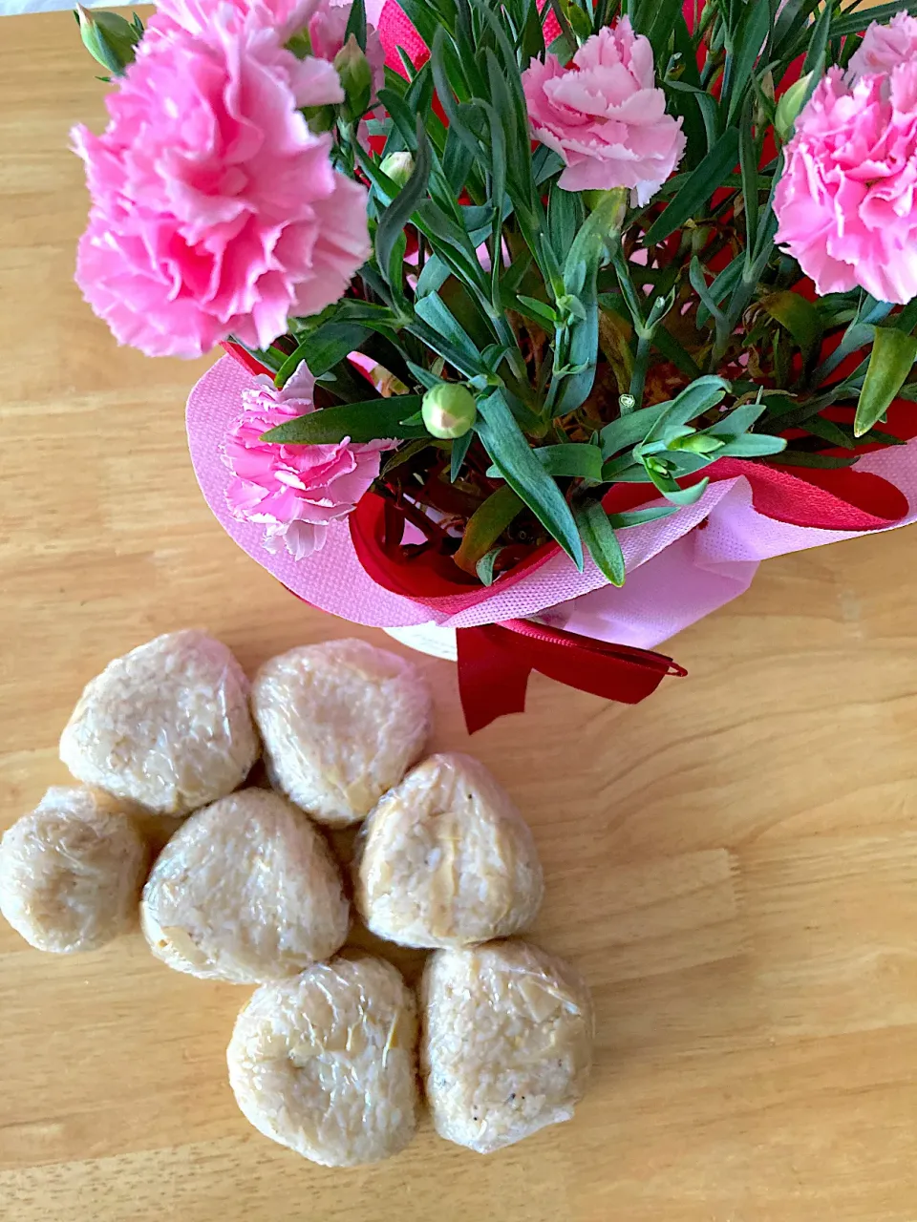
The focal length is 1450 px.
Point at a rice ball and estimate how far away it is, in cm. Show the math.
Location: (329, 1062)
Edge pixels: (327, 1165), (334, 959)
Size in the image = √((334 - 327)² + (1165 - 959)²) = 206 px
True size ≈ 7.9 cm
Depth = focal length · true size / size in the image = 1450 · 7.9 / 206 = 55.6 cm
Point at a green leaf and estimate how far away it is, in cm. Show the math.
Location: (526, 474)
Edge pixels: (480, 400), (581, 568)
Size in the image = √((581 - 480)² + (568 - 400)²) = 196 px
True size ≈ 5.0 cm
Depth = focal length · true size / size in the image = 1450 · 5.0 / 196 = 37.0 cm
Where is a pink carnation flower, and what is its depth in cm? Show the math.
Location: (215, 195)
Edge pixels: (196, 356), (237, 13)
Size in the image = √((237 - 196)² + (356 - 13)²) = 345 px
True size ≈ 6.4 cm
Depth = focal length · true size / size in the image = 1450 · 6.4 / 345 = 26.9 cm
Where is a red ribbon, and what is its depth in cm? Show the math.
Location: (554, 659)
Edge pixels: (458, 668), (684, 668)
Size in the image = 684 - 458 = 226 px
True size ≈ 8.2 cm
Depth = focal length · true size / size in the image = 1450 · 8.2 / 226 = 52.6 cm
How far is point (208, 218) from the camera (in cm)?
26.1
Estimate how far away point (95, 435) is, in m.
0.617
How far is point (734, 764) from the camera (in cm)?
60.4
